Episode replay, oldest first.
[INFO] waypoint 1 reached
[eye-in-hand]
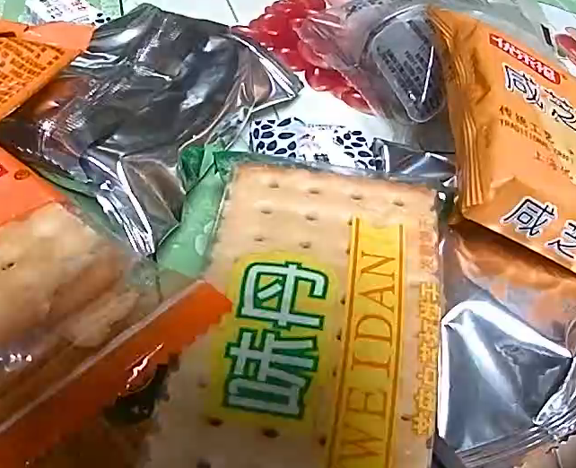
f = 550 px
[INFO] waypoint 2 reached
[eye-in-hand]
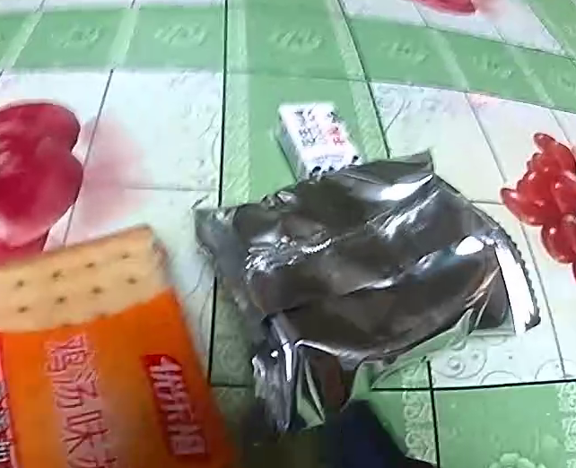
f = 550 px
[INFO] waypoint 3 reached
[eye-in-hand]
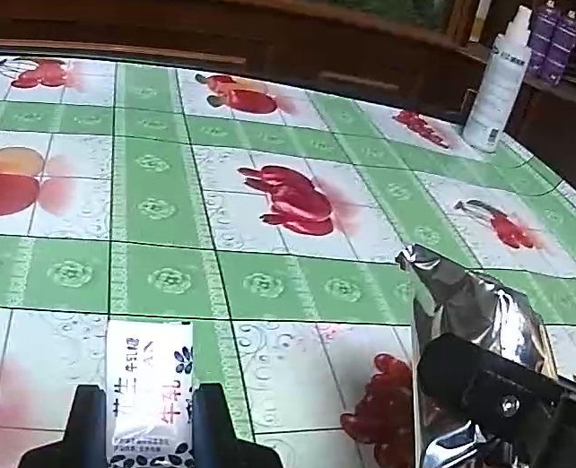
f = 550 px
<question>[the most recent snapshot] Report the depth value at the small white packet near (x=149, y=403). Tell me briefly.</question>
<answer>Around 11.2cm.</answer>
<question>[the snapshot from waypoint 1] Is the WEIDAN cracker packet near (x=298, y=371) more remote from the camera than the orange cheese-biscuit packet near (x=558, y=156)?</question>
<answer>no</answer>
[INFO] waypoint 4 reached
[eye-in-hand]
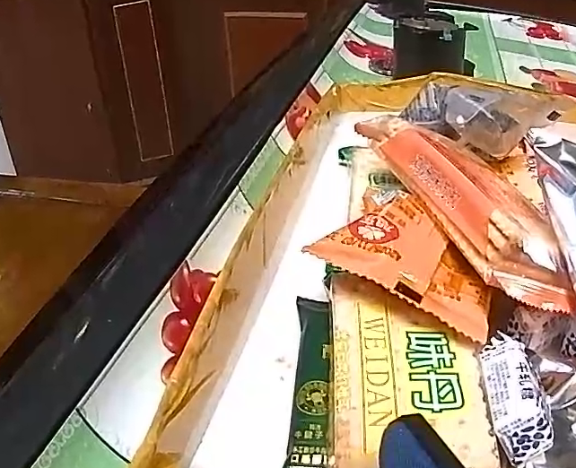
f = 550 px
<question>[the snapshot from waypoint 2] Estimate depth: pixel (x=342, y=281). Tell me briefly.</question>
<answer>Close to 13.4cm.</answer>
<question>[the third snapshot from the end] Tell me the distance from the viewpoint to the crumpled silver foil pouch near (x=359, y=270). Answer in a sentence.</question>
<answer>The depth is 13.7cm.</answer>
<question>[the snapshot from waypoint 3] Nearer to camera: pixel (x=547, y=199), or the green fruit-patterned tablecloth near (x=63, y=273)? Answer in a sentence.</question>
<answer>That's the green fruit-patterned tablecloth near (x=63, y=273).</answer>
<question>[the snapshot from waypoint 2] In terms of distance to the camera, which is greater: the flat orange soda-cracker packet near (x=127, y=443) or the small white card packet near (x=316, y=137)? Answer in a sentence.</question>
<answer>My answer is the small white card packet.</answer>
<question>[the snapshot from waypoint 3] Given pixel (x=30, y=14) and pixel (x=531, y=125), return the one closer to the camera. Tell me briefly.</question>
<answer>Looks like pixel (x=30, y=14).</answer>
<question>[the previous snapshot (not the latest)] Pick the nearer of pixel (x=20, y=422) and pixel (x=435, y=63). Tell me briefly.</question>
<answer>pixel (x=20, y=422)</answer>
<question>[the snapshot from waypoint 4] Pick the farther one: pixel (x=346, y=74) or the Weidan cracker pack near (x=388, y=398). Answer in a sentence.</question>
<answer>It's pixel (x=346, y=74).</answer>
